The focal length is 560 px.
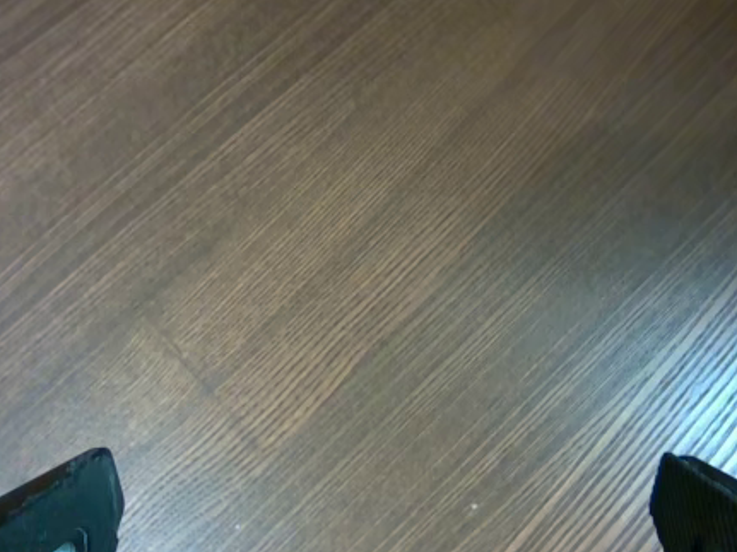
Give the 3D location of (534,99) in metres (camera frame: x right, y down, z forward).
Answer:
(0.097, -0.103, 0.319)

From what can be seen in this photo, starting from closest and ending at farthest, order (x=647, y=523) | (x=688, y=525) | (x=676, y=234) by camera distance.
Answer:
(x=688, y=525) → (x=647, y=523) → (x=676, y=234)

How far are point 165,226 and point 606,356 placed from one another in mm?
251

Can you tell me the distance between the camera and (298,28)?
32.8 cm

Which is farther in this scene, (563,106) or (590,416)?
(563,106)

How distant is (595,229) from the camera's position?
0.306m

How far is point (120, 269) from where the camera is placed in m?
0.307

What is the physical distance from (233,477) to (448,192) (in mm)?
190

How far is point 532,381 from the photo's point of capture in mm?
293

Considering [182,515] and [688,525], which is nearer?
[688,525]

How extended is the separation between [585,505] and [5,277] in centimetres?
33.1

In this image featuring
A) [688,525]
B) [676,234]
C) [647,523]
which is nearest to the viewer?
[688,525]

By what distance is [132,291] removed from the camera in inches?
11.99

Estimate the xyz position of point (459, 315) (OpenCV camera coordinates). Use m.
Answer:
(0.050, 0.021, 0.300)

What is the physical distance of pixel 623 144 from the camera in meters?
0.314

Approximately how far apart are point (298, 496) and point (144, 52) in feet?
0.863

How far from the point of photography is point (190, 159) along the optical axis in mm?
316

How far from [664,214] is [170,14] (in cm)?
31.0

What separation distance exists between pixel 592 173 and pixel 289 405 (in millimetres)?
213

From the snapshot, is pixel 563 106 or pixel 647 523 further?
pixel 563 106

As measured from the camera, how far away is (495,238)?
306mm

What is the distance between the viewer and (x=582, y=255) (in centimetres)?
30.4

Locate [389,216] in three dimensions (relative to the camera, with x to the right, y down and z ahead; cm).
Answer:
(1.2, -3.3, 30.9)
